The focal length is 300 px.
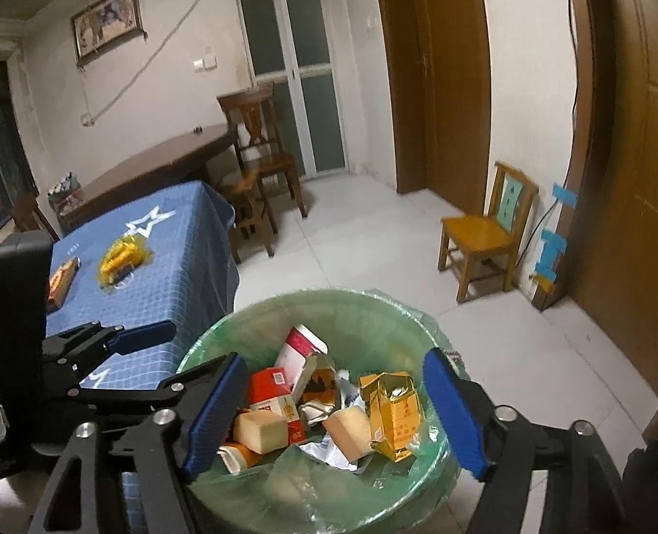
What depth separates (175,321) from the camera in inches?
11.75

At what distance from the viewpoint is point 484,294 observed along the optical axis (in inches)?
45.48

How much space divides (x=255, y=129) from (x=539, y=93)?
1.812 metres

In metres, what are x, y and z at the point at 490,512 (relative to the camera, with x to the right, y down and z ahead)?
(0.033, 0.050, 0.038)

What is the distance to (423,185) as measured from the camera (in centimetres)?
204.7

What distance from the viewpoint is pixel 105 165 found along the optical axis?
5.803ft

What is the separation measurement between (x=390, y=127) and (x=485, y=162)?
2.990ft

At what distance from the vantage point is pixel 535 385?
30.36 inches

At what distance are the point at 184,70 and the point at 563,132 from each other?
2.287 meters

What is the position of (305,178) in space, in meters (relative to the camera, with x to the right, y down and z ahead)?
(-0.202, -0.771, 2.494)

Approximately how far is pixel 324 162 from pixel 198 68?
1343mm

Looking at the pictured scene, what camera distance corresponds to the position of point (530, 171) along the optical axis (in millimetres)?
892

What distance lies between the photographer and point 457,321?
1.073 meters

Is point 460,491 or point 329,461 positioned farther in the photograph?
point 460,491

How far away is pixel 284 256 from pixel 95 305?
1301 millimetres

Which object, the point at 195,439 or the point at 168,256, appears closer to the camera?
the point at 195,439

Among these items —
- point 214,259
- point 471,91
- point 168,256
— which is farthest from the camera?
point 471,91

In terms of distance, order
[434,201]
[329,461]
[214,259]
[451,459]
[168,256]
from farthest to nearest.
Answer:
1. [434,201]
2. [214,259]
3. [168,256]
4. [329,461]
5. [451,459]

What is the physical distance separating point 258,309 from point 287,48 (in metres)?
2.319

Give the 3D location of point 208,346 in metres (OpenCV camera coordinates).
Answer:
(-0.116, 0.075, 0.262)

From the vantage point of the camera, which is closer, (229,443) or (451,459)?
(451,459)

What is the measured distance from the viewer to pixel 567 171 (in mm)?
723

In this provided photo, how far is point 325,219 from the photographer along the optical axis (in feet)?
6.262
